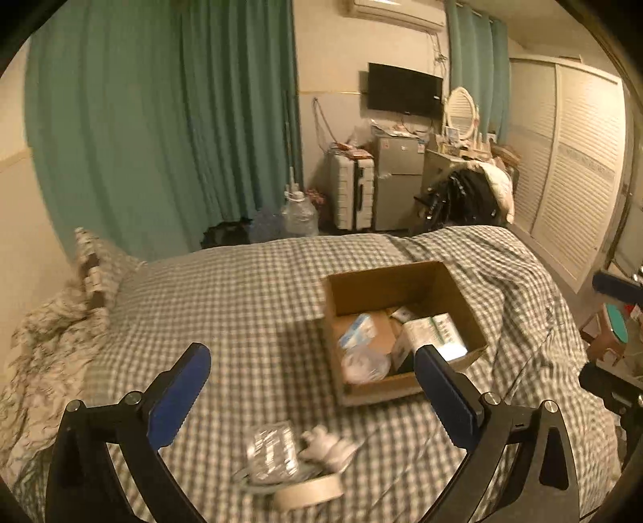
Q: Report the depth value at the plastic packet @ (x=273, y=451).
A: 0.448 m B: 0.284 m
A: B
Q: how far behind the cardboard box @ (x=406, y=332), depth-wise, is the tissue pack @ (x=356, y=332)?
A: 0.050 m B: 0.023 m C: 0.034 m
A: A
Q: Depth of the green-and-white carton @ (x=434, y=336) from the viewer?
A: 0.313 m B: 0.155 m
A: A
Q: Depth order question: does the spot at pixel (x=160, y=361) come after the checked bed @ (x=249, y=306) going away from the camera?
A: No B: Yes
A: A
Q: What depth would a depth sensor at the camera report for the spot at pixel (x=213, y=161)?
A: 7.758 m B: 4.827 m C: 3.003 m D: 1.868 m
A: D
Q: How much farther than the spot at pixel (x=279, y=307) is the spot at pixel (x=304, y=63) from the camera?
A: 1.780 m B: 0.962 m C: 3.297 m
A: B
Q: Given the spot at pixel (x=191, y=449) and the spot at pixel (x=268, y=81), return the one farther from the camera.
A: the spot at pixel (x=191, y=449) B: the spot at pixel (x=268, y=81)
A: B
